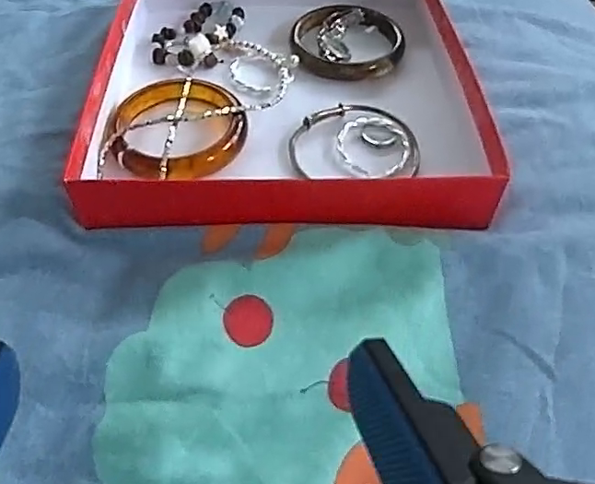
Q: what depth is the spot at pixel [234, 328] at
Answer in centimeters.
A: 23.1
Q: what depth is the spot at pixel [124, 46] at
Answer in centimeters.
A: 32.8
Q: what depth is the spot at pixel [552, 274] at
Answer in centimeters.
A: 24.9
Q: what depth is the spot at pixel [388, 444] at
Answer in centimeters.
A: 9.8
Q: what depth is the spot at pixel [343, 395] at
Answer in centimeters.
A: 21.6
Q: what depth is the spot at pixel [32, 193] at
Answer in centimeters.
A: 26.5
